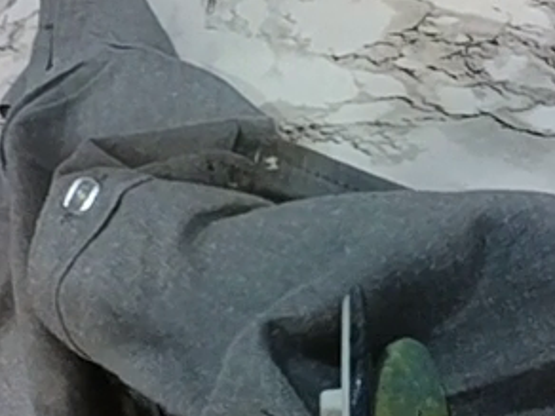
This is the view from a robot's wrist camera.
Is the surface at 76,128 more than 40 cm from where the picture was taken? nope
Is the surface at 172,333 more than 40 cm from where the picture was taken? nope
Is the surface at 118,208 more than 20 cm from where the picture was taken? nope
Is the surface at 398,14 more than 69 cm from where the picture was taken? nope
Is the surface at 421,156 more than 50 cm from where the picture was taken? nope
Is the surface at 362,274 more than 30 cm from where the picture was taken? nope
